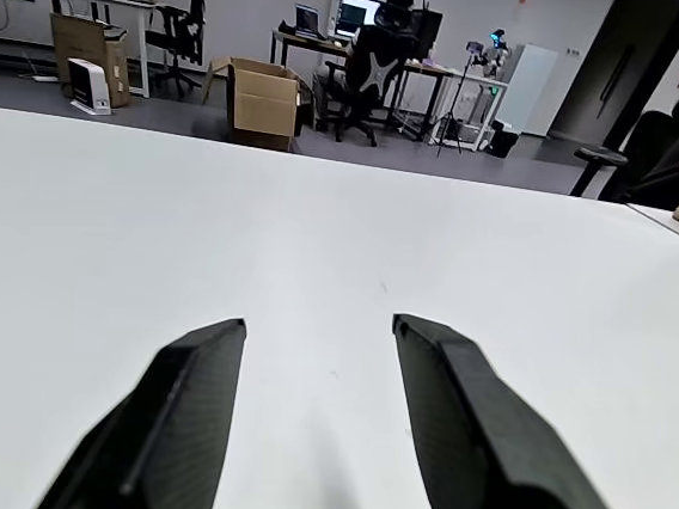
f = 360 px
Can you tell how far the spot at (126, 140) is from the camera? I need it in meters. Around 0.372 m.
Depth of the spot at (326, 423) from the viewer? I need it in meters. Roughly 0.150 m from the viewpoint.
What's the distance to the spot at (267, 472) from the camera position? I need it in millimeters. Depth: 128 mm.
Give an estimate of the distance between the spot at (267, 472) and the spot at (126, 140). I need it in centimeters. That's roughly 36.4 cm.
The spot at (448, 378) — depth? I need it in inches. 2.5 in.
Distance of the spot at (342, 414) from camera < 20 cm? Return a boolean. True
